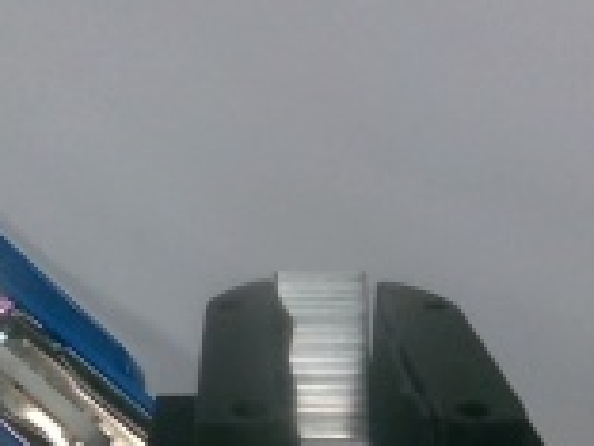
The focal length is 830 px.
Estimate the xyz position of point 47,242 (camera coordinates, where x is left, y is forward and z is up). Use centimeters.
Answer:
(6.7, 21.8, -0.5)

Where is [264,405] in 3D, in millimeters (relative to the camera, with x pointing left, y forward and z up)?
(3, 76, -17)

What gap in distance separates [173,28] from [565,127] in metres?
0.124

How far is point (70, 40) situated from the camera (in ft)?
0.868

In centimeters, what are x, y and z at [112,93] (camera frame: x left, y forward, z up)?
(5.6, 25.1, 3.9)

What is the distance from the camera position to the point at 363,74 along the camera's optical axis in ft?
0.849

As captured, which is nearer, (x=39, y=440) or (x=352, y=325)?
(x=352, y=325)

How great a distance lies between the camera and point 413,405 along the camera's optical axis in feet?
0.259

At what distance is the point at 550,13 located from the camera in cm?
27.8

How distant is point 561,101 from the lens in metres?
0.255

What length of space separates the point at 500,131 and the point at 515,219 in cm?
3.2

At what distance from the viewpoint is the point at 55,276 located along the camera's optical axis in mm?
212

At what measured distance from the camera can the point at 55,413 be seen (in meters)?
0.155

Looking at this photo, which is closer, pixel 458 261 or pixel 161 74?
pixel 458 261

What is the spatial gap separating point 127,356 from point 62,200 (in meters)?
0.057

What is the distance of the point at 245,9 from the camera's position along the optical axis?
275 mm

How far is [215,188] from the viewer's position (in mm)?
231

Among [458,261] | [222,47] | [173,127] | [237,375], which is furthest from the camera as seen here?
[222,47]

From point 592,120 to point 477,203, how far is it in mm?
49

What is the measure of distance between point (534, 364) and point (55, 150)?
0.469 feet

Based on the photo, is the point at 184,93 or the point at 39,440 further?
the point at 184,93

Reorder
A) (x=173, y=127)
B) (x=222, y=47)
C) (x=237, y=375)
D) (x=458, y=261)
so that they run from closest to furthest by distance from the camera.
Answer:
1. (x=237, y=375)
2. (x=458, y=261)
3. (x=173, y=127)
4. (x=222, y=47)

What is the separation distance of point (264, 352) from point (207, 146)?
0.160m
